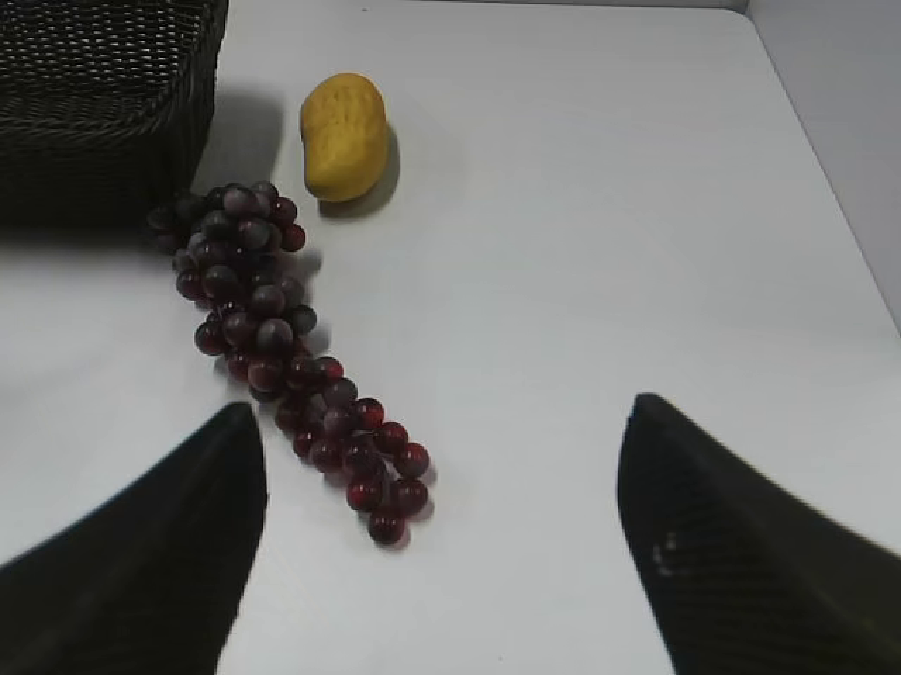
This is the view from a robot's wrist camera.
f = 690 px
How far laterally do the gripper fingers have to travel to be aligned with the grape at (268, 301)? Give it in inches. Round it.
left: 4
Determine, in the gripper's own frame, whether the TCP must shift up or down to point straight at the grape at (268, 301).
down
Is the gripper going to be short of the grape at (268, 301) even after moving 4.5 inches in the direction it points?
yes
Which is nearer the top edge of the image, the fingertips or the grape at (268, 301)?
the grape at (268, 301)
